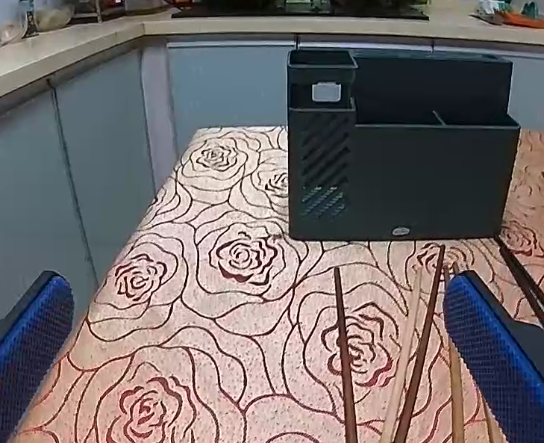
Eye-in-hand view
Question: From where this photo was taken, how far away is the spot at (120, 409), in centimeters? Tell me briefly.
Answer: The camera is 26.4 centimeters from the spot at (120, 409).

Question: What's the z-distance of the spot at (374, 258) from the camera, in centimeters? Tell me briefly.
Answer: Approximately 40.2 centimeters.

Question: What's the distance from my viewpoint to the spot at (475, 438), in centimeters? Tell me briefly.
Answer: About 23.6 centimeters.

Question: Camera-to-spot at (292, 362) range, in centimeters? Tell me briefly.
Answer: 30.2 centimeters or so.

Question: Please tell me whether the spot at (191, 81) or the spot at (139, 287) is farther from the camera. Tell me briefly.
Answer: It would be the spot at (191, 81).

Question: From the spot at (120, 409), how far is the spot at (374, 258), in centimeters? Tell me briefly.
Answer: It's about 24.6 centimeters.

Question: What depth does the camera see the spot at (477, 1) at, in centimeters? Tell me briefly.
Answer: 145.4 centimeters or so.

